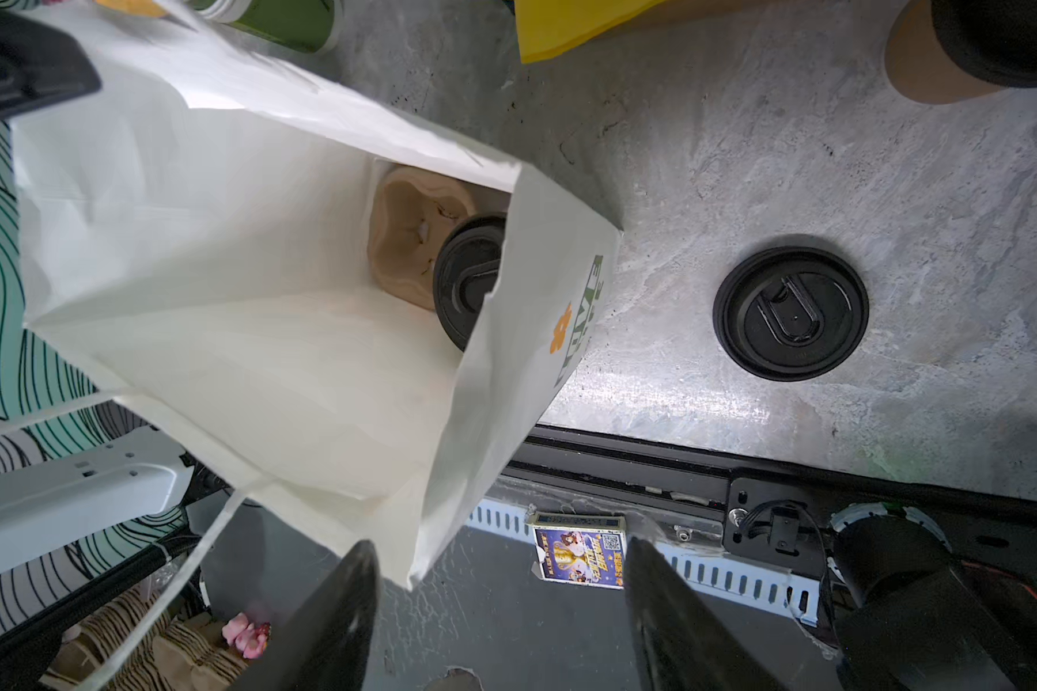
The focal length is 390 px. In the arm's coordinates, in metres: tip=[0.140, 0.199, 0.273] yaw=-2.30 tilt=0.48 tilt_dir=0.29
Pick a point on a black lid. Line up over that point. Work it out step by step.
Black lid: at (793, 298)
Spot straight below the gripper: (621, 333)
Gap right in the picture ≈ 0.110 m
Gap up in the picture ≈ 0.037 m
Picture right, in the arm's axes = (cos(yaw), sin(yaw)) = (cos(-2.30), sin(-2.30)) = (-0.666, -0.746)
Picture up, in the arm's axes = (-sin(yaw), cos(yaw)) = (0.746, -0.666)
Move = gap right × picture right + gap up × picture up = 0.110 × (-0.666, -0.746) + 0.037 × (0.746, -0.666) = (-0.046, -0.107) m
Goal = tip + move = (0.140, 0.199) + (-0.046, -0.107) = (0.094, 0.092) m
Distance to move = √((-0.046)² + (-0.107)²) = 0.116 m
Lined up already (within 0.02 m)? 0.116 ≥ 0.02, so no
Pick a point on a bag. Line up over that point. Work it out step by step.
Bag: at (197, 181)
Spot straight below the gripper: (621, 333)
Gap right in the picture ≈ -0.205 m
Gap up in the picture ≈ 0.101 m
Picture right, in the arm's axes = (cos(yaw), sin(yaw)) = (cos(-2.30), sin(-2.30)) = (-0.666, -0.746)
Picture up, in the arm's axes = (-sin(yaw), cos(yaw)) = (0.746, -0.666)
Move = gap right × picture right + gap up × picture up = -0.205 × (-0.666, -0.746) + 0.101 × (0.746, -0.666) = (0.212, 0.086) m
Goal = tip + move = (0.140, 0.199) + (0.212, 0.086) = (0.352, 0.285) m
Distance to move = √(0.212² + 0.086²) = 0.229 m
Lined up already (within 0.02 m)? 0.229 ≥ 0.02, so no
